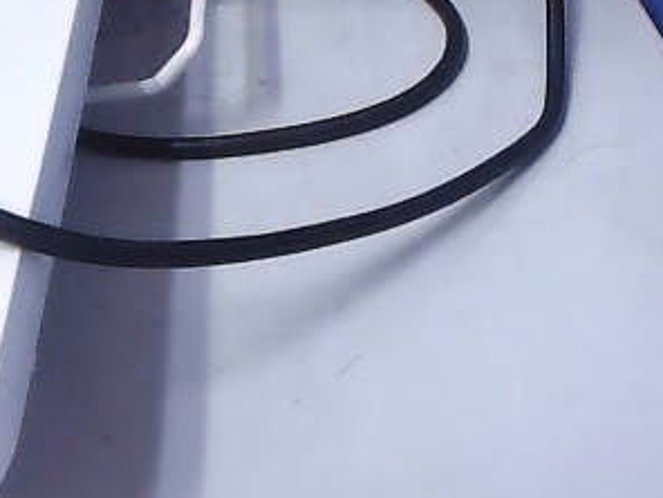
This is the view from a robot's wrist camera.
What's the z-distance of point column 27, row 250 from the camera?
21.0cm.

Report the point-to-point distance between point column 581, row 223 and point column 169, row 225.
12.0cm.

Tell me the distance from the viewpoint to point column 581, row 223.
29.6cm.

